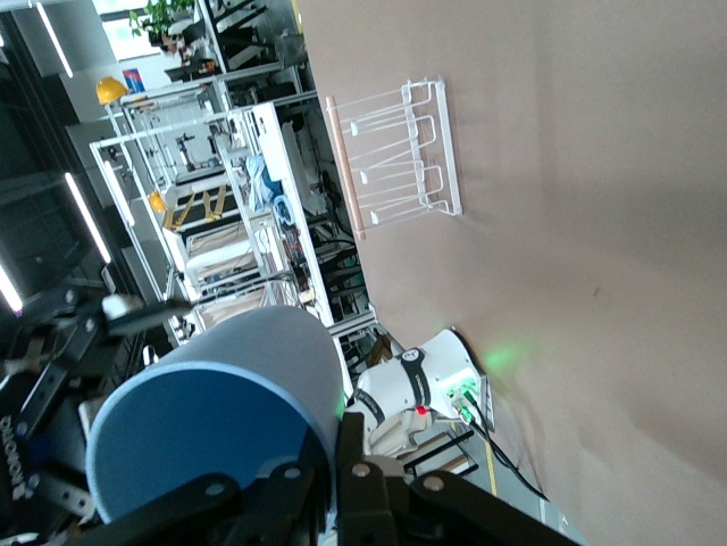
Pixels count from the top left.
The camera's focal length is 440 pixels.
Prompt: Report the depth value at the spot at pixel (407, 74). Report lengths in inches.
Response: 32.3 in.

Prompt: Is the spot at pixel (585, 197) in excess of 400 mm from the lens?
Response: Yes.

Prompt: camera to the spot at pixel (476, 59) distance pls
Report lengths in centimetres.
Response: 62.1 cm, roughly.

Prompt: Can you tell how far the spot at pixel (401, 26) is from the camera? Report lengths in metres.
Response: About 0.784 m.

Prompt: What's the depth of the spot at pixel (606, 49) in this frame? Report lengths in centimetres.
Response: Estimated at 42.9 cm.

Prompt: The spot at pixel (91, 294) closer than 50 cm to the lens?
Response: Yes.

